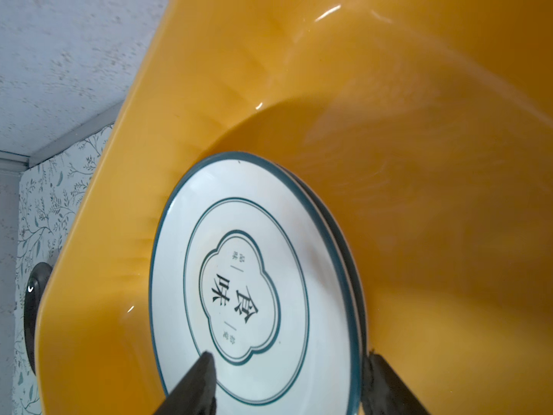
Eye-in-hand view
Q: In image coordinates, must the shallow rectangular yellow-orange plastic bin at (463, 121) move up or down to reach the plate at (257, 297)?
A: down
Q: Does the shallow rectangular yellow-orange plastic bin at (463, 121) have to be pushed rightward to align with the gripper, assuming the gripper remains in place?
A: no
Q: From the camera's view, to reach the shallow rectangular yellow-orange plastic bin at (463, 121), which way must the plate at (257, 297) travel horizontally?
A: right
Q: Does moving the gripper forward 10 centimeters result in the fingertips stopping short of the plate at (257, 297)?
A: no
